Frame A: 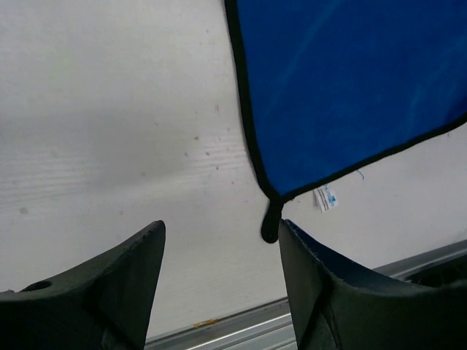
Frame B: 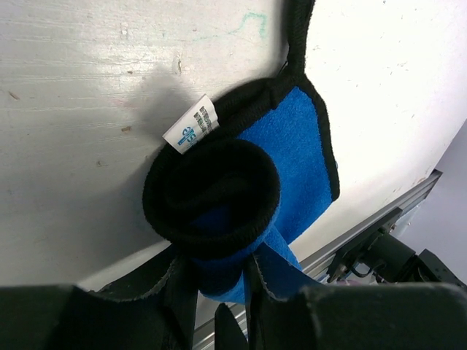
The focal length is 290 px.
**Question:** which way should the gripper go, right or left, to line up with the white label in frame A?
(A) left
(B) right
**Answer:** (B) right

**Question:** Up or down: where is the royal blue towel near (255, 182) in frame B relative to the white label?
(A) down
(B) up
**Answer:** (A) down

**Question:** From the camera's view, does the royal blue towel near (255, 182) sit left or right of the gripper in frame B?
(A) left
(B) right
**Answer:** (B) right

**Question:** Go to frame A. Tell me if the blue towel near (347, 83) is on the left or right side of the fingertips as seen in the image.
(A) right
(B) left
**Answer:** (A) right

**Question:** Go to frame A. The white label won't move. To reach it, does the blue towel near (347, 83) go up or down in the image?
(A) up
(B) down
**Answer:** (B) down

